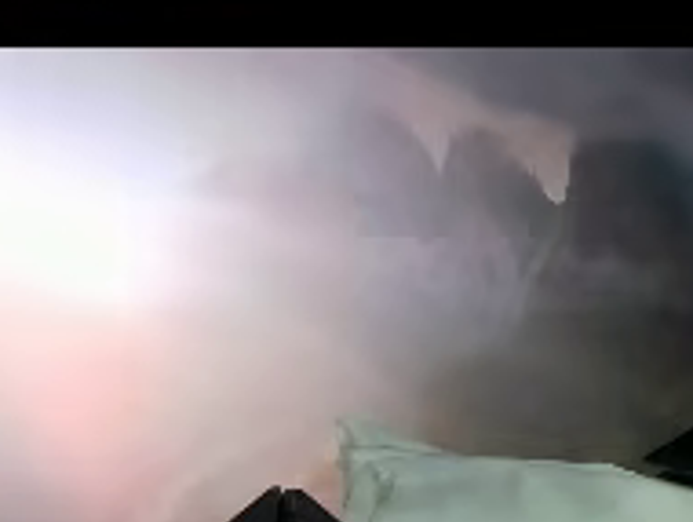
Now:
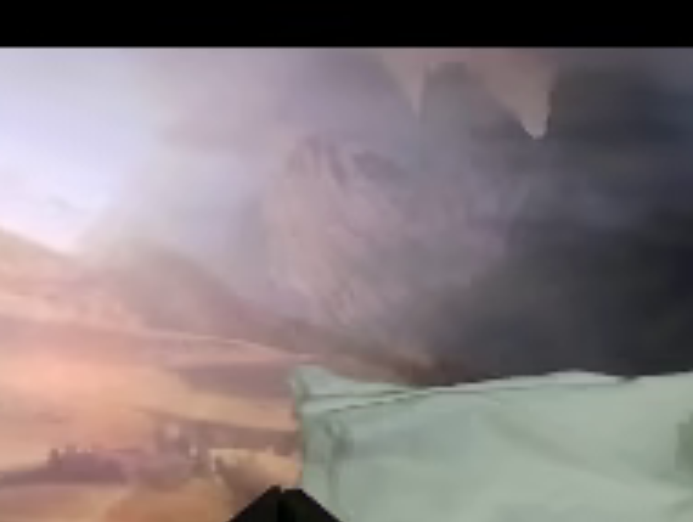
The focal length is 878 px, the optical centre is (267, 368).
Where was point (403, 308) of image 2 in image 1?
[423, 369]
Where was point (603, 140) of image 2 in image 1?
[622, 209]
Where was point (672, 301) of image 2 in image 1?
[689, 370]
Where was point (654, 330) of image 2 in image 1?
[671, 399]
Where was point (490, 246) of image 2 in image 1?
[510, 310]
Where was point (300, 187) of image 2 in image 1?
[325, 246]
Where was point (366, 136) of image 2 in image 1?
[391, 198]
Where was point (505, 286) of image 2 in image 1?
[524, 350]
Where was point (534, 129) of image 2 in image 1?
[555, 195]
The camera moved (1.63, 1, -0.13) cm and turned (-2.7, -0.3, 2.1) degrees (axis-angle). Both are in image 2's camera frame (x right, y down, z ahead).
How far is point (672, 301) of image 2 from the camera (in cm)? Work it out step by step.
Match in image 1: (689, 370)
Lens distortion: small
Without the rotation = (689, 370) rotated by (2.7, 0.3, -2.1) degrees = (694, 313)
Parallax in x = 694 - 672 = 22 px
Pixels from centre = 694 - 267 = 427 px
Depth = (focal length * move right - pixels from centre * move ahead) / parallax = (878 * 1.63 - 427 * (-0.13)) / 22 = (1431.14 - (-55.51)) / 22 = 1486.65 / 22 = 67.6 cm
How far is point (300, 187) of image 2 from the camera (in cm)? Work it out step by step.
Match in image 1: (325, 246)
Lens distortion: small
Without the rotation = (325, 246) rotated by (2.7, 0.3, -2.1) degrees = (325, 201)
Parallax in x = 325 - 300 = 25 px
Pixels from centre = 325 - 267 = 58 px
Depth = (focal length * move right - pixels from centre * move ahead) / parallax = (878 * 1.63 - 58 * (-0.13)) / 25 = (1431.14 - (-7.54)) / 25 = 1438.68 / 25 = 57.5 cm
